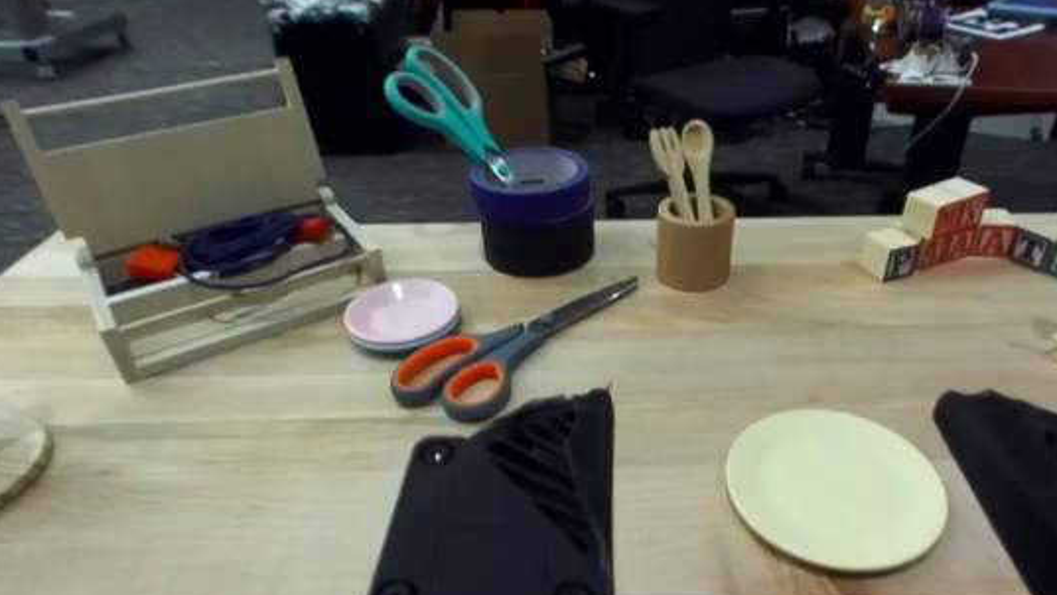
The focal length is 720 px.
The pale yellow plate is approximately 11.5 centimetres in width.
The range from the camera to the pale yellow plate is 38.6 centimetres.
